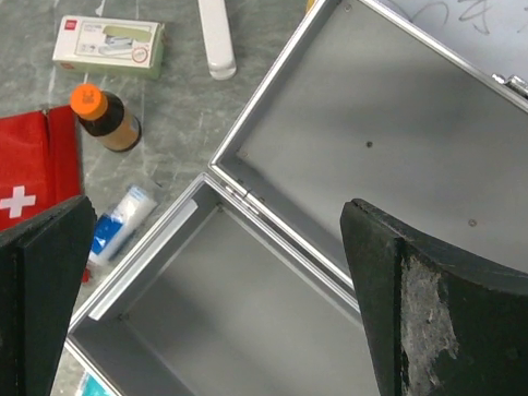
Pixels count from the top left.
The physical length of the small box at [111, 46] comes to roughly 12 centimetres.
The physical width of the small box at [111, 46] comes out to 6 centimetres.
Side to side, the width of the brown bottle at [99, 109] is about 4 centimetres.
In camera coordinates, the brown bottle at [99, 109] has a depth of 37 centimetres.
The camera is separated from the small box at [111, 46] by 45 centimetres.
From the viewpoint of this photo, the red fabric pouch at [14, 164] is 46 centimetres away.
